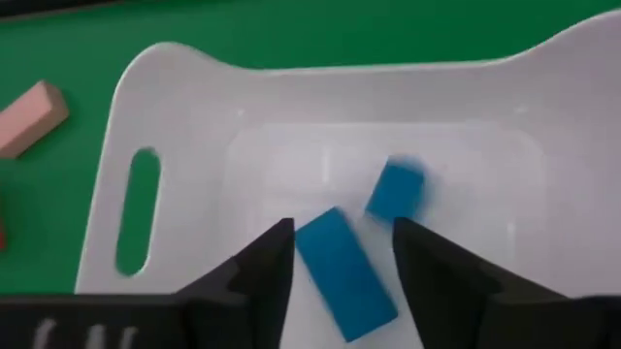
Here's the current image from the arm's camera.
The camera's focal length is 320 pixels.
in the photo, does the blue bar have to go down or up to get to the blue cube at (397, 189)?
up
How must the white tray at (176, 108) translate in the camera frame (left/right, up/down, forward/back) to arrive where the blue bar at (344, 276) is? (Unit: centimeters)
right: 8.0 centimetres, down: 8.1 centimetres, forward: 0.4 centimetres
Moving the blue cube at (397, 189) toward the white tray at (176, 108): is that a move to the left or to the right in this view?
left
Suppose the fingers open to 5 centimetres. Is the blue cube at (397, 189) narrow enough to slip between them? Reply YES or NO.
YES
